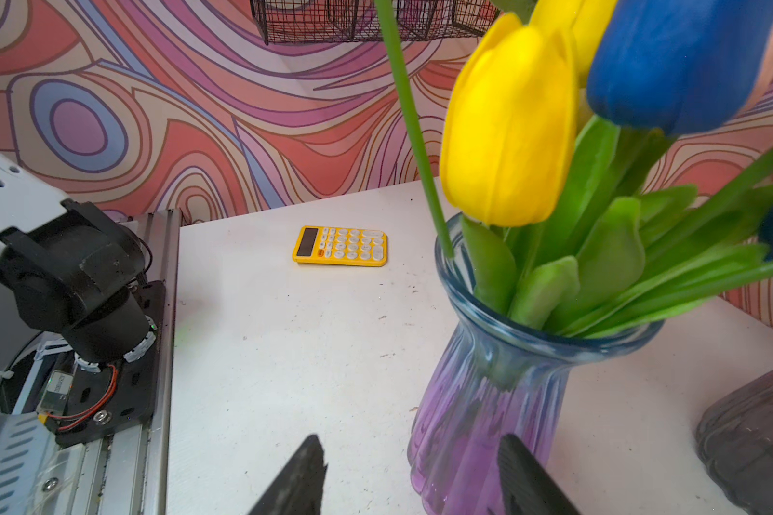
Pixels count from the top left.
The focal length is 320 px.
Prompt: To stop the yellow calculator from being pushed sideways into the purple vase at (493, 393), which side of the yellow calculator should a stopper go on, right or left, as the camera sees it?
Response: right

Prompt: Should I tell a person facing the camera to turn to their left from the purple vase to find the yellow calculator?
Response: no

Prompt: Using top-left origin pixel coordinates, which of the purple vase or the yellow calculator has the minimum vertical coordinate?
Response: the yellow calculator

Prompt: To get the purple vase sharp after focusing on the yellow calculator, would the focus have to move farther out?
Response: no

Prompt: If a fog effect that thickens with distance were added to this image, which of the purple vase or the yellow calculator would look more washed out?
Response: the yellow calculator

